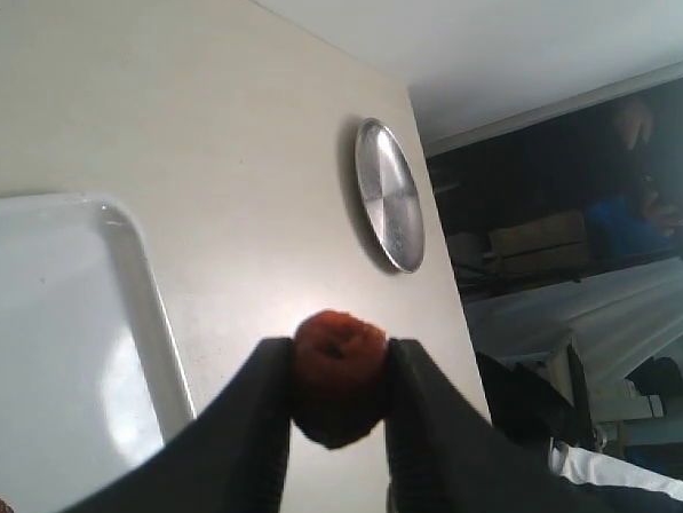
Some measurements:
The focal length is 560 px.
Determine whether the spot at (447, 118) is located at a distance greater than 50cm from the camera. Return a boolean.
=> True
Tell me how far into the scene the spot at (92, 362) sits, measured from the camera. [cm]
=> 29.3cm.
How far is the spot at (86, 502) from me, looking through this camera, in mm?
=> 64mm.
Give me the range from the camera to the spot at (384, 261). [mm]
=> 668mm.
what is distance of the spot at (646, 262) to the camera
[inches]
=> 76.0in.
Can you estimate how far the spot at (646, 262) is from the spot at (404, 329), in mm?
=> 1580mm.
